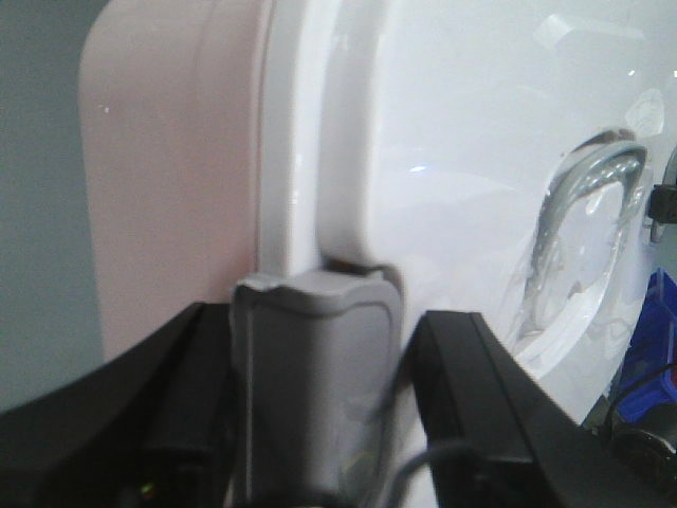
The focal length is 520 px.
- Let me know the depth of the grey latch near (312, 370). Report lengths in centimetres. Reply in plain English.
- The depth is 9 centimetres.
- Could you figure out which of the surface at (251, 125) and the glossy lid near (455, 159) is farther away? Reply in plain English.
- The glossy lid near (455, 159) lies farther out.
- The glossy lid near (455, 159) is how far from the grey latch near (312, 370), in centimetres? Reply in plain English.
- My estimate is 6 centimetres.
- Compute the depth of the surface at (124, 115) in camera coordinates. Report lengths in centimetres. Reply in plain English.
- The surface at (124, 115) sits about 11 centimetres away.
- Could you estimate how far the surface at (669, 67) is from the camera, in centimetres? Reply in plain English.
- I'd estimate 23 centimetres.
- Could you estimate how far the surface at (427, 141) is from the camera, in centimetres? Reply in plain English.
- 11 centimetres or so.
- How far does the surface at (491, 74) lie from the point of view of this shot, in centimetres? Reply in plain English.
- 12 centimetres, roughly.
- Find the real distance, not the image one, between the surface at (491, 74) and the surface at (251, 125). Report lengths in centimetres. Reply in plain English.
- It's about 6 centimetres.
